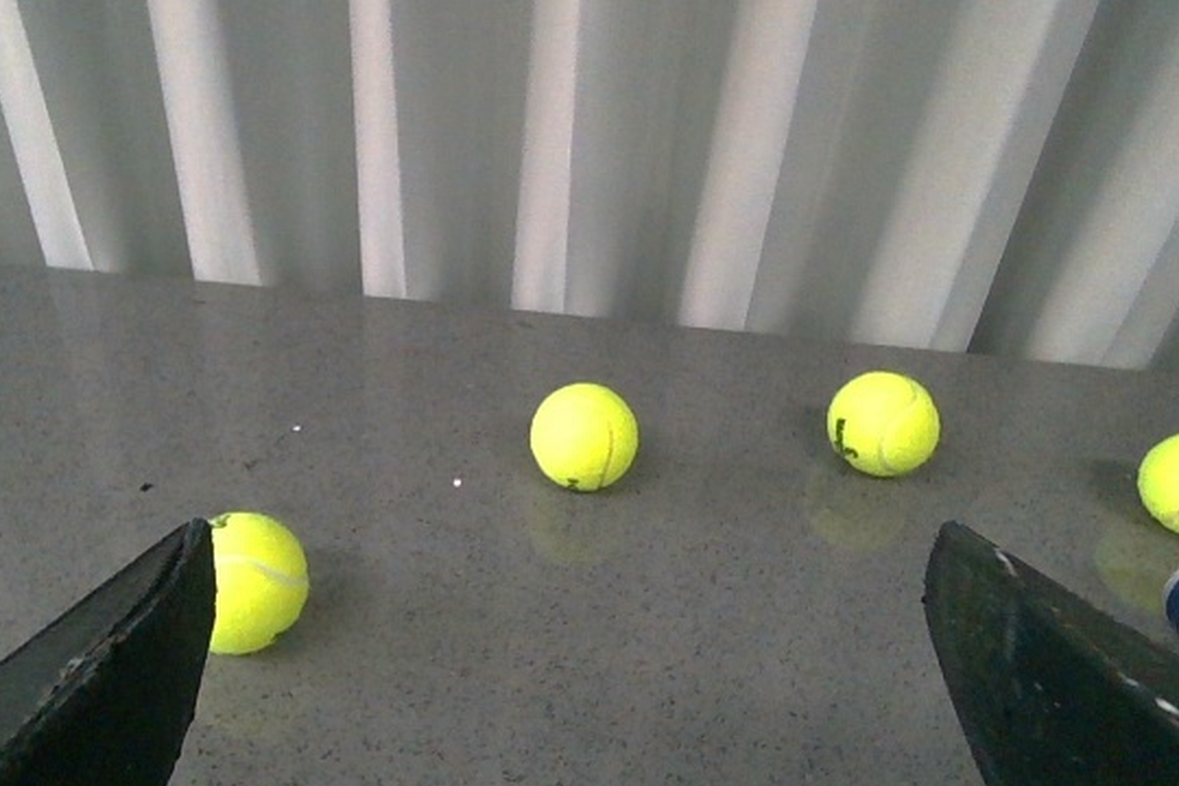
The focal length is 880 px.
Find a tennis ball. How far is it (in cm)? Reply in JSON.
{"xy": [885, 422], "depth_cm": 55.2}
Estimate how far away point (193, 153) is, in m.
0.724
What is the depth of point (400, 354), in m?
0.698
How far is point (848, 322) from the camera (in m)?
0.753
